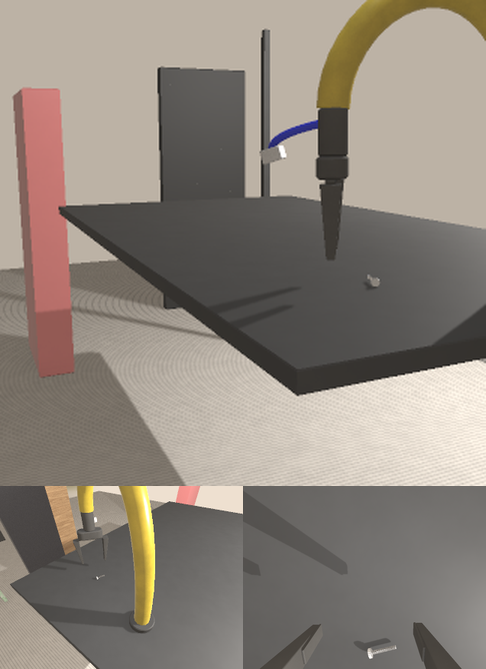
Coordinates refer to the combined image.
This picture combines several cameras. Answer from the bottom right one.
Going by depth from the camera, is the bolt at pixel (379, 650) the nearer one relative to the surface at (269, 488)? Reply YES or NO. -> NO.
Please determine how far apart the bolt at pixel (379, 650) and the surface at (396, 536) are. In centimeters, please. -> 16.3 centimeters.
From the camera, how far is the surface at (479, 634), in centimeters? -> 21.4 centimeters.
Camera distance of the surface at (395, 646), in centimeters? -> 22.4 centimeters.
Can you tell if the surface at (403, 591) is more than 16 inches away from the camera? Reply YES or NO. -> NO.
